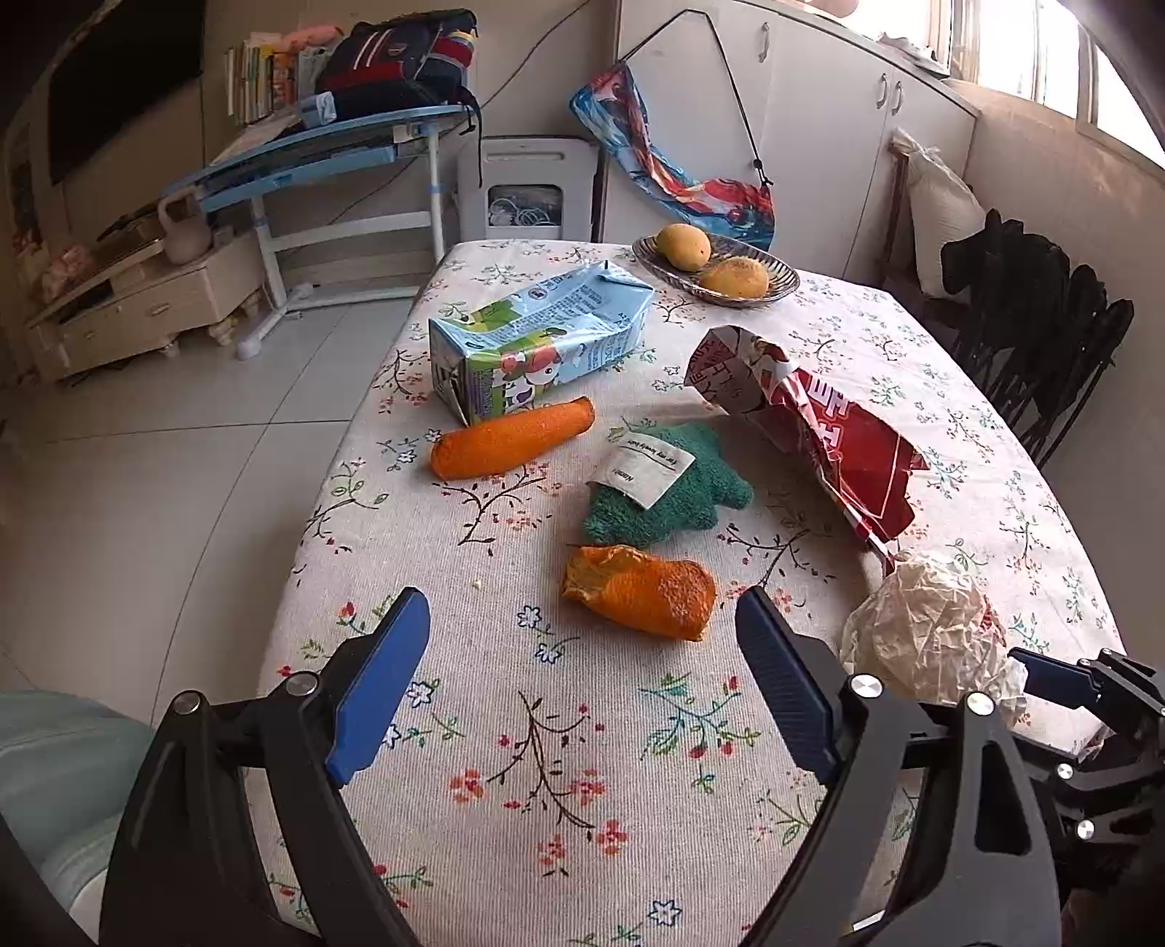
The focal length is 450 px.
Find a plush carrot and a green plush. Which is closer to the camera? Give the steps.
Plush carrot: pixel (509, 436), depth: about 18.8 cm
Green plush: pixel (662, 488), depth: about 16.1 cm
Comparison: 16.1 < 18.8
Closer: green plush
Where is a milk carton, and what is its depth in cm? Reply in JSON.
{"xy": [539, 336], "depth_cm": 21.0}
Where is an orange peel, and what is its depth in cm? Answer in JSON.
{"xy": [641, 591], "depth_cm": 14.0}
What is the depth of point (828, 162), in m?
0.898
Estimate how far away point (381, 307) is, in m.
1.201
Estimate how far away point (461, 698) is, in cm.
12.7
